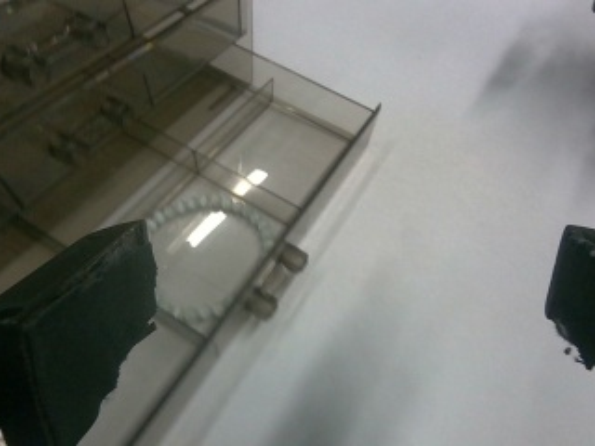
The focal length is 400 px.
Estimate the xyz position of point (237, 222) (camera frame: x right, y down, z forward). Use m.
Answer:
(-0.030, 0.000, 0.200)

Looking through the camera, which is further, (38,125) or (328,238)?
(328,238)

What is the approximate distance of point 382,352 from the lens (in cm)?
17.0

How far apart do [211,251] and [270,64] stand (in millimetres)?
115

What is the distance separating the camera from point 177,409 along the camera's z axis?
14.9cm

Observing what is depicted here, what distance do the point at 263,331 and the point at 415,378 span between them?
0.217 feet

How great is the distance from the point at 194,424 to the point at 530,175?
22.6 cm

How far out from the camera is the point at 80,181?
8.09 inches

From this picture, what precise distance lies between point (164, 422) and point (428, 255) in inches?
5.40

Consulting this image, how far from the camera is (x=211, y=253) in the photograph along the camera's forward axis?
0.189m

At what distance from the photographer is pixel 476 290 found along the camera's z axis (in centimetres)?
19.0

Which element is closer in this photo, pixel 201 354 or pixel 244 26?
pixel 201 354

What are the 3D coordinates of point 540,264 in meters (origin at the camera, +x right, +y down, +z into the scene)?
(0.125, 0.022, 0.203)

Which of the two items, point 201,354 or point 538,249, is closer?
point 201,354

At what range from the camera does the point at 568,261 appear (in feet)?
0.250

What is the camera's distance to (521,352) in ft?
0.575

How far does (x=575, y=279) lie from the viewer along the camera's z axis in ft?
0.245

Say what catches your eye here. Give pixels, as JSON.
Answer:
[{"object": "white bead bracelet", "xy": [199, 251]}]
